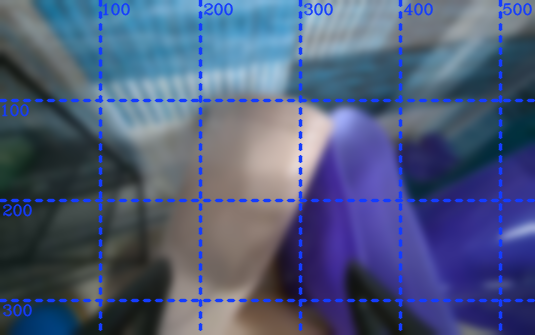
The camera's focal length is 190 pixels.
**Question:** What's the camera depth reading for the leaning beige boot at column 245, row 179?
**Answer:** 121 mm.

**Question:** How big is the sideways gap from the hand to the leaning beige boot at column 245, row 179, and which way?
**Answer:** 8 mm to the left.

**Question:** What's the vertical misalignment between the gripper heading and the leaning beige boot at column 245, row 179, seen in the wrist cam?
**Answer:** 24 mm up.

